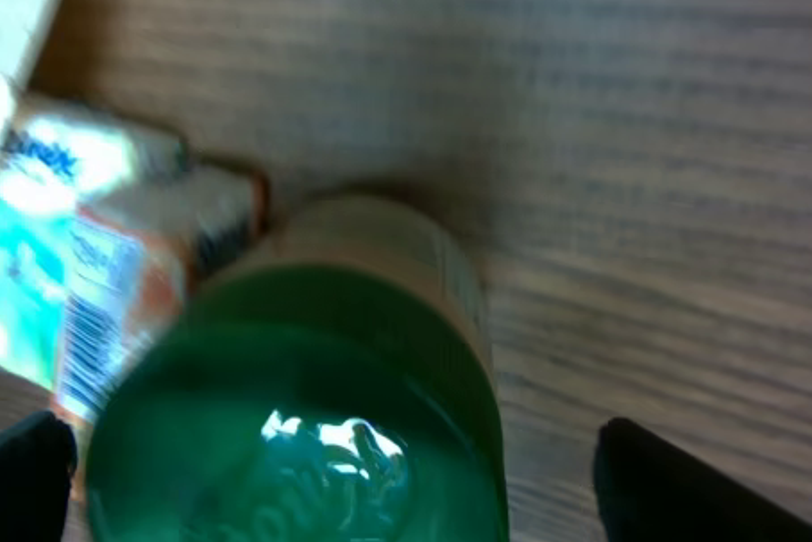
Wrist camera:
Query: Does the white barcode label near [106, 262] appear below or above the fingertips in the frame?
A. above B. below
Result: A
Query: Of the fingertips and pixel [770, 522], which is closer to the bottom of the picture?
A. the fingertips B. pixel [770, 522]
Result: B
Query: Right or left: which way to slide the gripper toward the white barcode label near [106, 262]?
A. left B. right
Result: A
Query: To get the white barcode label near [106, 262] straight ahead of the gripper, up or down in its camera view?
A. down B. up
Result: B
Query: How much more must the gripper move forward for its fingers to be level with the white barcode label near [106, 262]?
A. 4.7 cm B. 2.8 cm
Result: B
